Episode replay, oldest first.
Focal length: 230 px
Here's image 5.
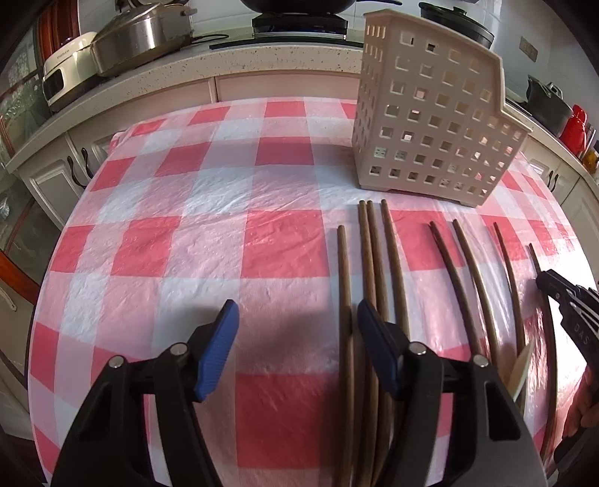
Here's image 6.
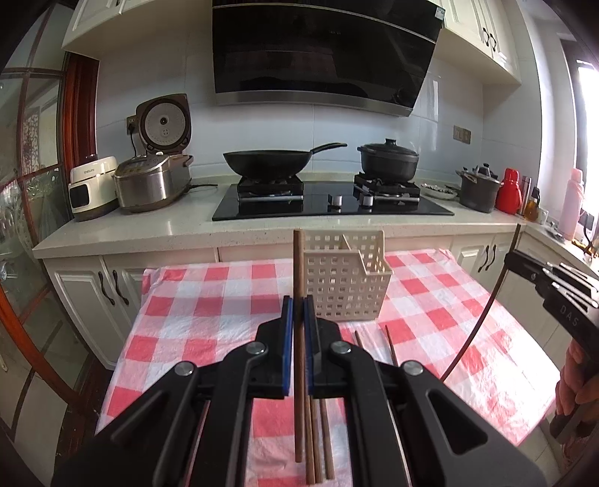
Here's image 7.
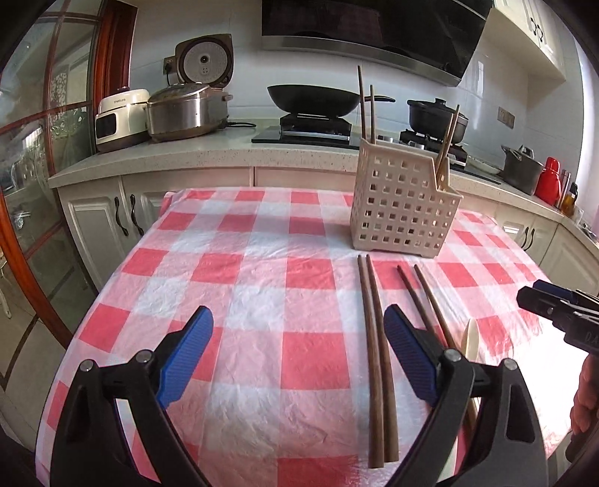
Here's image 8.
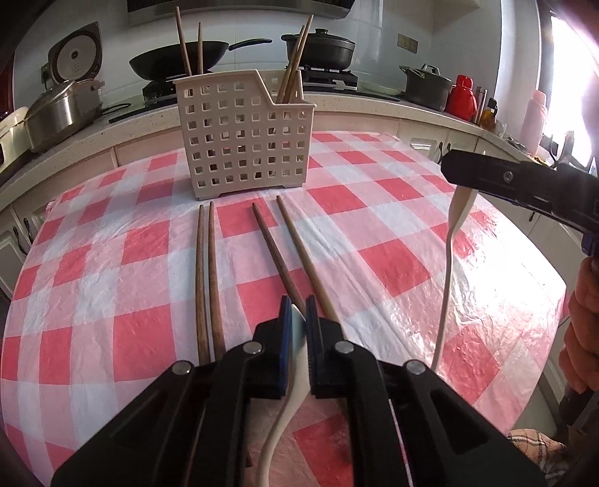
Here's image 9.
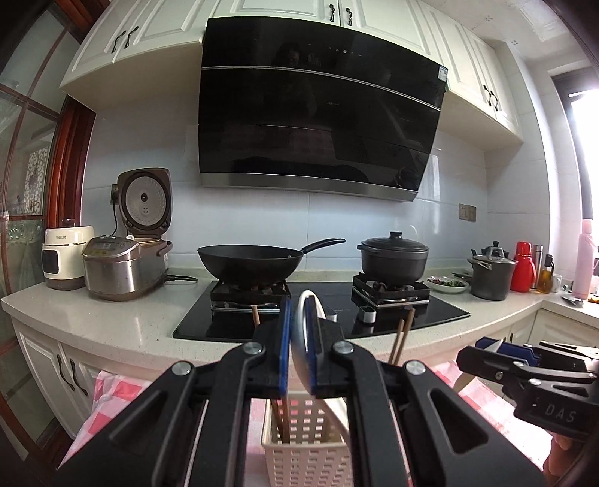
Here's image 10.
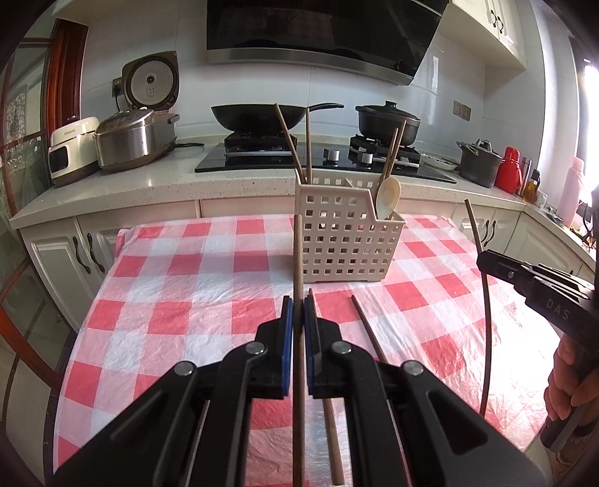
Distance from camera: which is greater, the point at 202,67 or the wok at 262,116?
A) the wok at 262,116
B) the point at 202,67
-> B)
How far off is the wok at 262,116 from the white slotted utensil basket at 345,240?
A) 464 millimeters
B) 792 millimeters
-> A)
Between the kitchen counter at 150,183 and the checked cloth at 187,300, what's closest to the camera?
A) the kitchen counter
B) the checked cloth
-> B)
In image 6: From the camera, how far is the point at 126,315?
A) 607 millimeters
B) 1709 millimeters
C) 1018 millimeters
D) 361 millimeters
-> A)
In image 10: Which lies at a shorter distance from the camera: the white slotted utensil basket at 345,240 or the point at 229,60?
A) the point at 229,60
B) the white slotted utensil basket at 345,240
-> B)
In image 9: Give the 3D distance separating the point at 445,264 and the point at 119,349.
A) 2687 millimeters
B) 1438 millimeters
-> B)
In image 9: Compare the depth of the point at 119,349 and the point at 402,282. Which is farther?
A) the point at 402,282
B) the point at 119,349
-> A)
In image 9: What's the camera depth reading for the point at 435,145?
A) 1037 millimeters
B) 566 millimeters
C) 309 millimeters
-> A)
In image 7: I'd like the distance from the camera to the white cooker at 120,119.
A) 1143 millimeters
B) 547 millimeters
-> B)
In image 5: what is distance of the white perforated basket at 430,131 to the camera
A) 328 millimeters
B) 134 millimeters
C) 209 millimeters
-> B)
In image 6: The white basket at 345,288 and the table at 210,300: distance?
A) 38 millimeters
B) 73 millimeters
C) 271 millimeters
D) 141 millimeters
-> C)
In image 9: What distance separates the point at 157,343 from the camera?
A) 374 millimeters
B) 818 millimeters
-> A)
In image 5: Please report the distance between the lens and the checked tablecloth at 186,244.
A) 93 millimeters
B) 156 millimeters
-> B)
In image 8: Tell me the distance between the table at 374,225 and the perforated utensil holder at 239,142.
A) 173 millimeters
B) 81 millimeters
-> A)
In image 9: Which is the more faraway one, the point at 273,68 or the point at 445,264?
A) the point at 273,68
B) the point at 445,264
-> B)
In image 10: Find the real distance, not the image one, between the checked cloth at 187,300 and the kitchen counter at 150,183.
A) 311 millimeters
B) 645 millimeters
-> A)
